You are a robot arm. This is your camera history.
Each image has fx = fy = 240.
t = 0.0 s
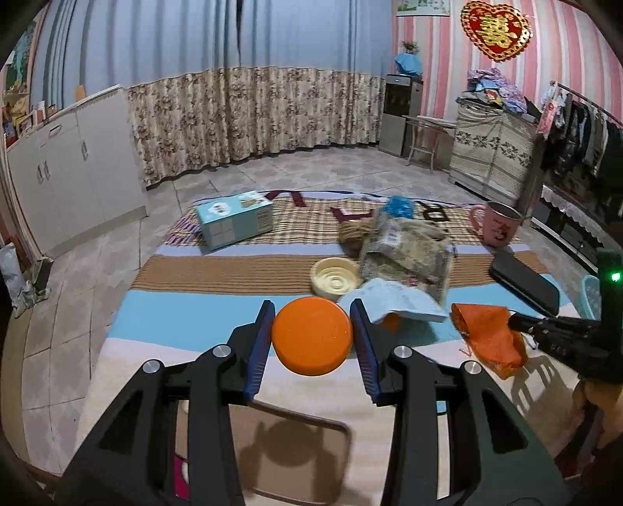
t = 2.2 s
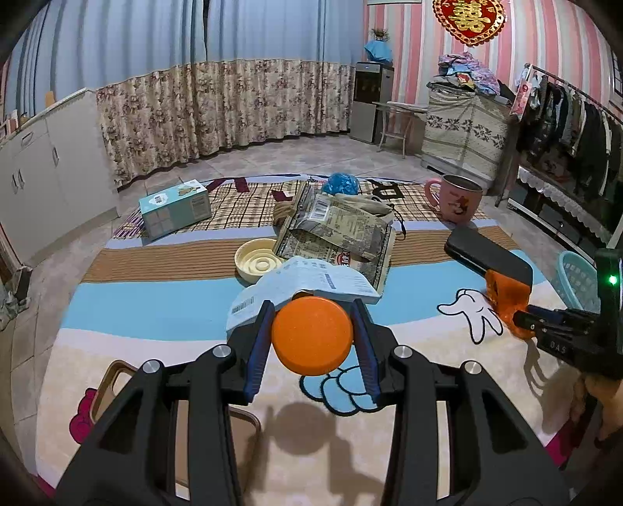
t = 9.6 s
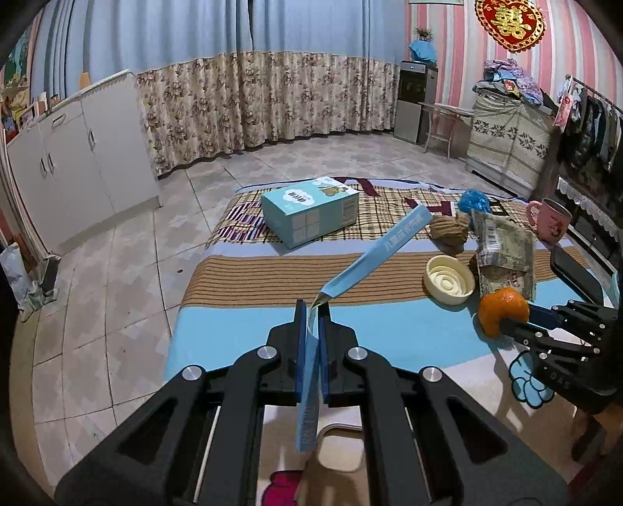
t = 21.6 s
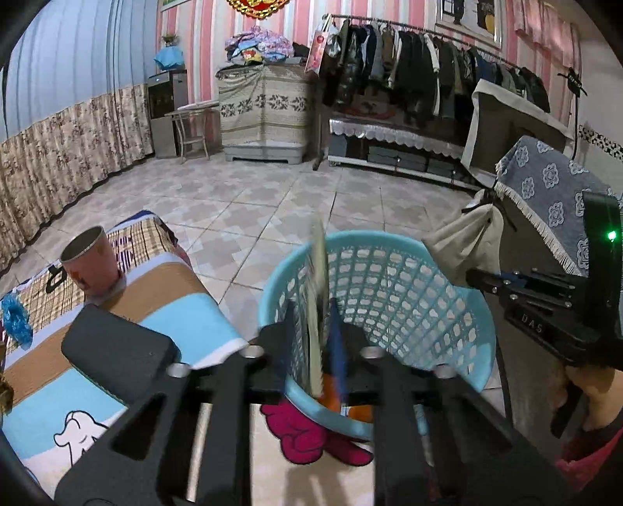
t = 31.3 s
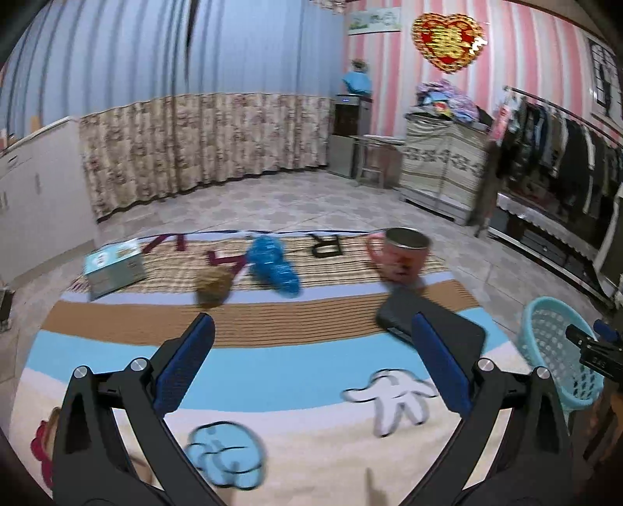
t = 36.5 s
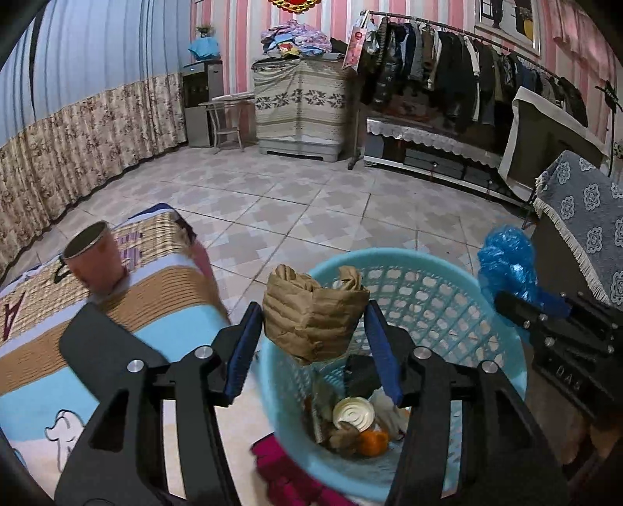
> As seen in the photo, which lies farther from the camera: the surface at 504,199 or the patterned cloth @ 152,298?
the surface at 504,199
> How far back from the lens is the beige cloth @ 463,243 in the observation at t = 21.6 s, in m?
0.185 meters
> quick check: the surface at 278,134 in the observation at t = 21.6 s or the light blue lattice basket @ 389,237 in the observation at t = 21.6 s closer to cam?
the light blue lattice basket @ 389,237 in the observation at t = 21.6 s
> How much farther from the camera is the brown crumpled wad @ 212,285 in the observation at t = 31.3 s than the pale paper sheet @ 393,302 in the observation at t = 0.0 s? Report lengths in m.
0.077 meters
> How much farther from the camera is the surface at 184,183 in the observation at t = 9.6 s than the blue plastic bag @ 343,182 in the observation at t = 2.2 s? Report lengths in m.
1.243 meters
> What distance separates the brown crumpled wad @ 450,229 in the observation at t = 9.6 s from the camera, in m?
0.270 meters
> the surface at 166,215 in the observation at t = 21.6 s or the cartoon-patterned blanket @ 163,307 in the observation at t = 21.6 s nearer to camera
the cartoon-patterned blanket @ 163,307 in the observation at t = 21.6 s
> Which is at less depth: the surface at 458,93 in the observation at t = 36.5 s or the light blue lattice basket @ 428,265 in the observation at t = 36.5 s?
the light blue lattice basket @ 428,265 in the observation at t = 36.5 s
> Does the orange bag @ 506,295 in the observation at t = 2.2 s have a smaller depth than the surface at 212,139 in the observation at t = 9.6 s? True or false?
true
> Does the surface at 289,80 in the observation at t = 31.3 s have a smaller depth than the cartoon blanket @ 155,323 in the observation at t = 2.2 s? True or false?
false
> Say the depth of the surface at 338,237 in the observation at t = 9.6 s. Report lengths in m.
0.301 meters
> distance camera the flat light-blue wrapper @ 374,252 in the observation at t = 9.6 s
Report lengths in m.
0.101 meters
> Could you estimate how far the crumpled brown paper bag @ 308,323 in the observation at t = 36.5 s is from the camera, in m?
0.101 meters
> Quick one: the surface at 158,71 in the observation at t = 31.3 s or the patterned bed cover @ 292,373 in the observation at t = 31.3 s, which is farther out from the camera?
the surface at 158,71 in the observation at t = 31.3 s
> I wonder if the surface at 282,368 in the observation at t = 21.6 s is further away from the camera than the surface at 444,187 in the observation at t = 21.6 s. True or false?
false
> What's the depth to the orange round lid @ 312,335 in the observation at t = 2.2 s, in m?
0.093 meters
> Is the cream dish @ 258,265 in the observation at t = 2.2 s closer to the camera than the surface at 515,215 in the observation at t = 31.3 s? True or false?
true
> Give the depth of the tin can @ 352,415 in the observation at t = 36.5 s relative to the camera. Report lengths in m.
0.289 meters
